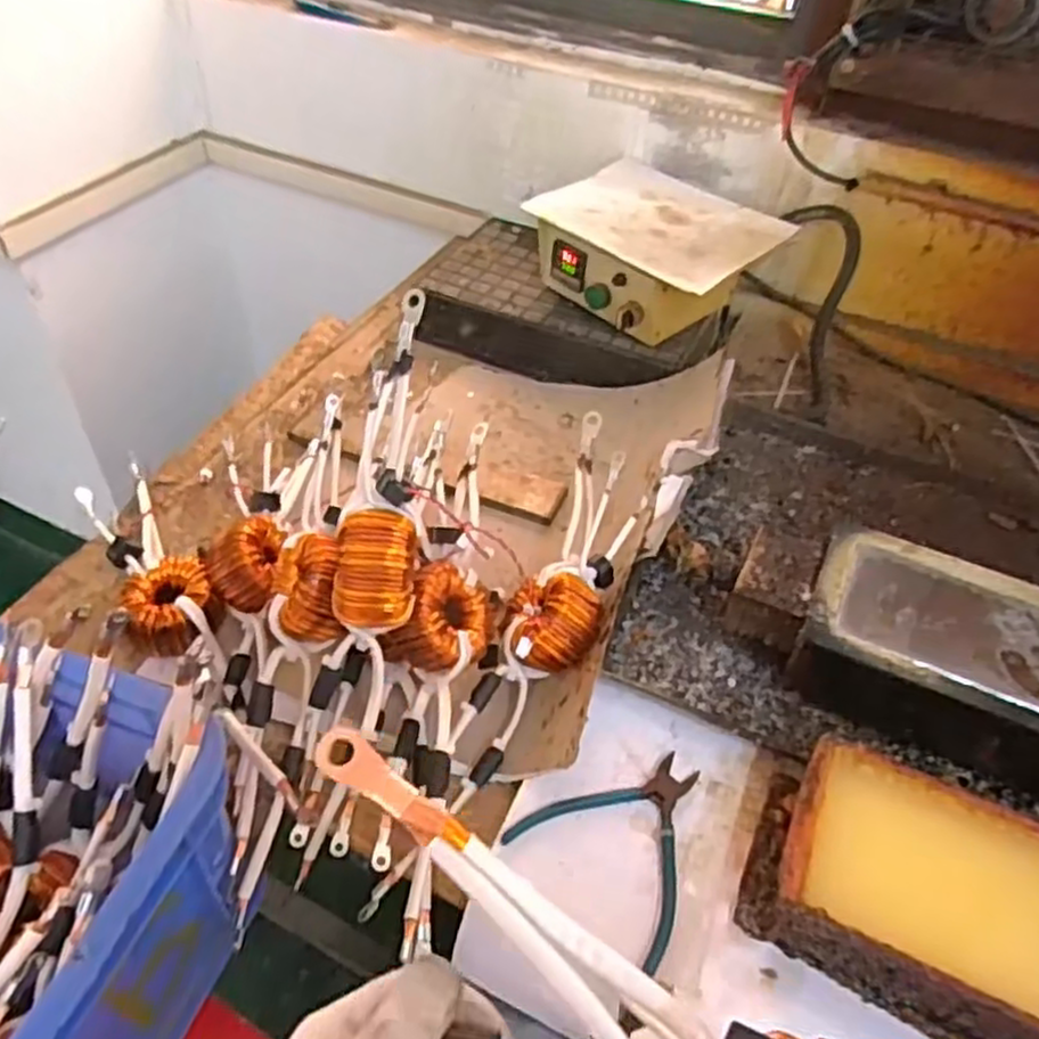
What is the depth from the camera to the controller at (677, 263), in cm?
96.9
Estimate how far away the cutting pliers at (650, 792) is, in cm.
58.2
